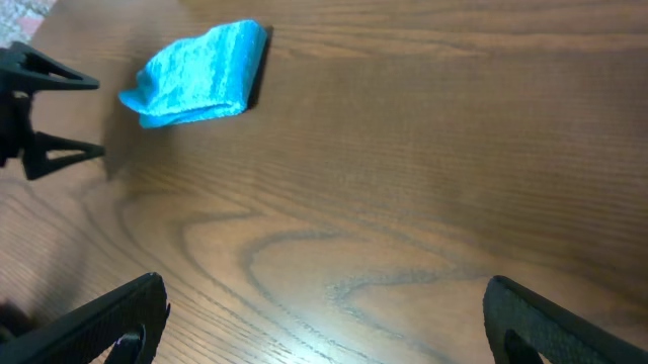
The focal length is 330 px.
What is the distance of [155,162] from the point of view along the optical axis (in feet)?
1.301

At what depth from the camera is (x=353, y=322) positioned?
0.239 metres

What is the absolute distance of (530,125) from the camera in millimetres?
240

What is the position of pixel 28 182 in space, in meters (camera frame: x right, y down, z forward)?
(-0.453, 0.003, 0.504)

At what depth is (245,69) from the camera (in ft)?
1.178

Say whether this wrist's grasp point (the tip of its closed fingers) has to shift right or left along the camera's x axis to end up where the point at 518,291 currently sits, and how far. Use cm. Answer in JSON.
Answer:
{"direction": "right", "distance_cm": 4.9}

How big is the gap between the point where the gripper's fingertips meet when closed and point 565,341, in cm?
5.7

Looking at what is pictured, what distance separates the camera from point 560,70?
24.6 cm

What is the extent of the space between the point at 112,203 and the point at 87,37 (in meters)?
0.406

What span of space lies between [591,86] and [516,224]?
116mm

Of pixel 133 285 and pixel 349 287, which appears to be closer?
pixel 133 285

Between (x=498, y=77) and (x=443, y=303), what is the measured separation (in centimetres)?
18.2

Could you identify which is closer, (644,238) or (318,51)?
(644,238)

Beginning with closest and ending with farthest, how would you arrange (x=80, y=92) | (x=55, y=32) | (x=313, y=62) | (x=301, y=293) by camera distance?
(x=301, y=293) < (x=313, y=62) < (x=80, y=92) < (x=55, y=32)

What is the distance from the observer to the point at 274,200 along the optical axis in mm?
306

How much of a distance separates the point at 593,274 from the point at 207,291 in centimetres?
29.1

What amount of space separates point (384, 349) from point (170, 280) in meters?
0.215

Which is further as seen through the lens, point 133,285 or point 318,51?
point 318,51

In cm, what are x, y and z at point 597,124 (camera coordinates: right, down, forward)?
(18.9, -3.8, 22.2)

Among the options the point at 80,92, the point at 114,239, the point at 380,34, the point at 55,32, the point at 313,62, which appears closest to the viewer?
the point at 380,34

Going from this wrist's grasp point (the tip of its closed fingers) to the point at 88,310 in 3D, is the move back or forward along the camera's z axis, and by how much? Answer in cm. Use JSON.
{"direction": "back", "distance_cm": 2.5}

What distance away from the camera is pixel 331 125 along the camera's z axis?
312 millimetres

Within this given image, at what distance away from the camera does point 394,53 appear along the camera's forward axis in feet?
1.029

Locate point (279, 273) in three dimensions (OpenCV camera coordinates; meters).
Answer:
(-0.035, 0.078, 0.277)

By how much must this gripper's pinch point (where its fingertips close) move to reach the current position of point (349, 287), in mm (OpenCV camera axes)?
(22, 47, 155)

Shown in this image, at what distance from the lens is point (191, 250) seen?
32.4 cm

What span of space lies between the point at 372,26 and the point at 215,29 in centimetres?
18.5
